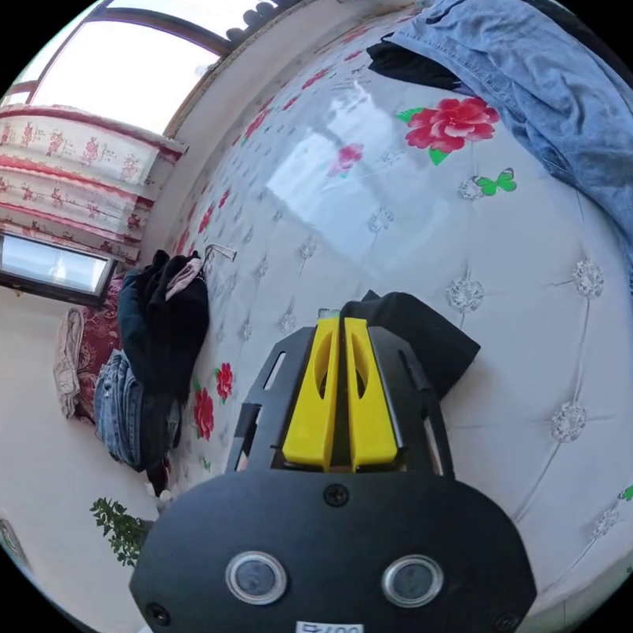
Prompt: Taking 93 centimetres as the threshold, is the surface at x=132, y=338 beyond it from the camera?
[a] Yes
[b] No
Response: b

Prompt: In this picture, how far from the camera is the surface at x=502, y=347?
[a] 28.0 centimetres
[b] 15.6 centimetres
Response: b

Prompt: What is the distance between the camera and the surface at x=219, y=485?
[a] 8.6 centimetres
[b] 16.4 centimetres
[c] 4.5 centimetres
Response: c

